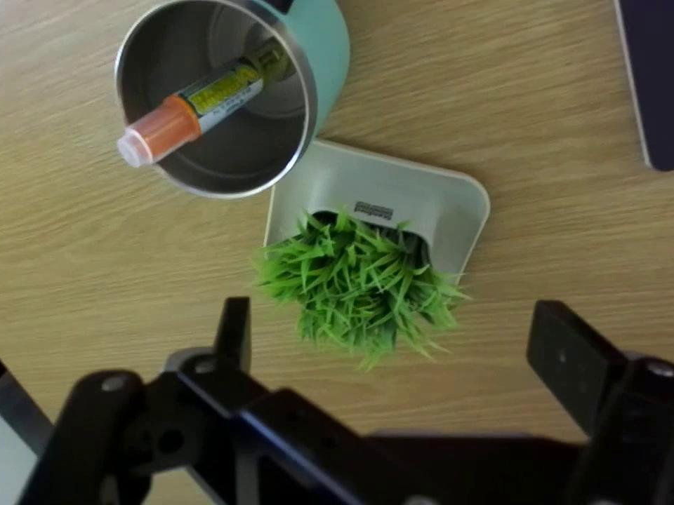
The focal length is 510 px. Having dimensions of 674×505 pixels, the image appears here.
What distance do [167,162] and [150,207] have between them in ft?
0.535

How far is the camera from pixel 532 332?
0.540 ft

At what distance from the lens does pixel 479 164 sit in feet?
1.058

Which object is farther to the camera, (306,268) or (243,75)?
(306,268)

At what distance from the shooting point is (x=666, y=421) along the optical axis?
9.5 centimetres

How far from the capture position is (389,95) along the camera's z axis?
30.9 cm

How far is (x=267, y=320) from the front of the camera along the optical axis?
44.2 centimetres

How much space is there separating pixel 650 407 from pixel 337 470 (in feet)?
0.201

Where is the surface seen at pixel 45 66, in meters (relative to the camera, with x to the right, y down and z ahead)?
(-0.202, -0.129, 0.345)

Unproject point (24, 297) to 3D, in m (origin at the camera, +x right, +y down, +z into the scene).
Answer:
(-0.317, 0.046, 0.501)

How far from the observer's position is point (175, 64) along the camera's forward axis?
26.3 centimetres

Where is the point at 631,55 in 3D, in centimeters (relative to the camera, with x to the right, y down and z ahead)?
(14.4, -9.7, 26.6)

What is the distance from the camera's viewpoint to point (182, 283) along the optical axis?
17.42 inches

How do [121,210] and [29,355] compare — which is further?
[29,355]

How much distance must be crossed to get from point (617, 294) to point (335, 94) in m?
0.235

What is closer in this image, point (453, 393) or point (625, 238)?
point (625, 238)

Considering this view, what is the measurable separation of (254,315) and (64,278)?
7.52 inches

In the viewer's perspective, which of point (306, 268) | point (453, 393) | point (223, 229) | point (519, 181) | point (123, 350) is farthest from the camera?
point (123, 350)

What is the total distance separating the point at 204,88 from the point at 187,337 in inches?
11.98

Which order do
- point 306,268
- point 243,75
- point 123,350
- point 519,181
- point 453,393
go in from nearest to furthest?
point 243,75 < point 306,268 < point 519,181 < point 453,393 < point 123,350

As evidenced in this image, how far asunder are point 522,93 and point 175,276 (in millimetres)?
303

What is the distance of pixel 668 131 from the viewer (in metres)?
0.283

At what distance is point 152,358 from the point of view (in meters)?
0.516
